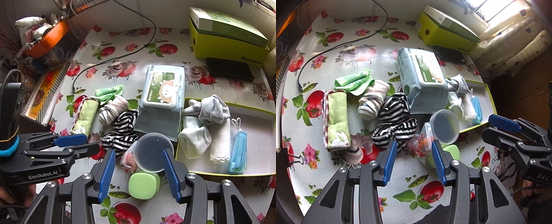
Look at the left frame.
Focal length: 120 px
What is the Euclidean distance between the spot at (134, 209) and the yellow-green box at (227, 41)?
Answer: 49.8 centimetres.
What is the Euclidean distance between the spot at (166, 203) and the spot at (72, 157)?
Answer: 20.9 centimetres.
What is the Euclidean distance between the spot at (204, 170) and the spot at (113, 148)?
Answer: 20.6 centimetres.
